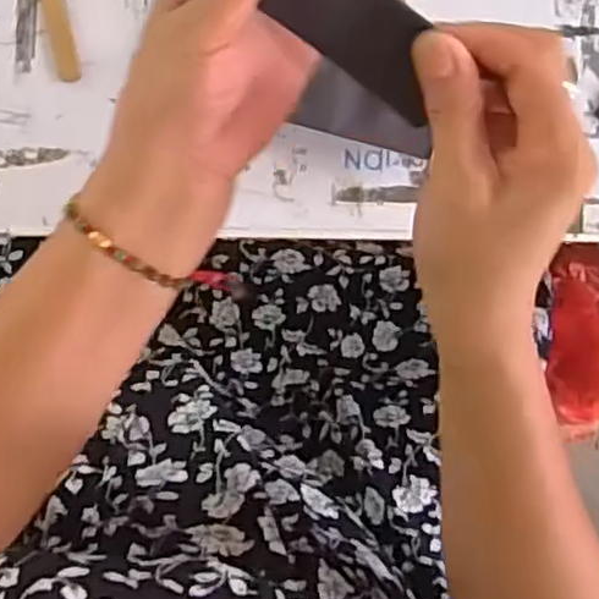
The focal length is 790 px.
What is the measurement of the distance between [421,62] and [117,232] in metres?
0.140

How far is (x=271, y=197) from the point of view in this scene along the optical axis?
0.490m

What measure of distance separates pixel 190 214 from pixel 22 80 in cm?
20.2

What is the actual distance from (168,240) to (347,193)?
0.616 feet

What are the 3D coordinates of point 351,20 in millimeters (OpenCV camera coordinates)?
(20, -108, 291)

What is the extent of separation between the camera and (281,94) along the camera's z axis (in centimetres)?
34.2

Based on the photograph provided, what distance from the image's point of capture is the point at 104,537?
406 mm

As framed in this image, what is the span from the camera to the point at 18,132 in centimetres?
47.1

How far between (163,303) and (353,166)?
0.623 ft

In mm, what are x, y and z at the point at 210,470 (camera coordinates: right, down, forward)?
(-49, 92, 459)

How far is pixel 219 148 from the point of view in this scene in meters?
0.329

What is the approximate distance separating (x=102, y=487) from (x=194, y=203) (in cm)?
18.5

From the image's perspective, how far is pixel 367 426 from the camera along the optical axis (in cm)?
65.4

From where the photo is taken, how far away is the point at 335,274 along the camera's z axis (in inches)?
29.49

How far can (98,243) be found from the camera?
0.326 m

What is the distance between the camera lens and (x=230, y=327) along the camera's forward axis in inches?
29.42

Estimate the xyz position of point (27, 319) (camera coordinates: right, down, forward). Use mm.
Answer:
(-111, 6, 331)

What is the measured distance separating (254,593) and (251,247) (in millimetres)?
452
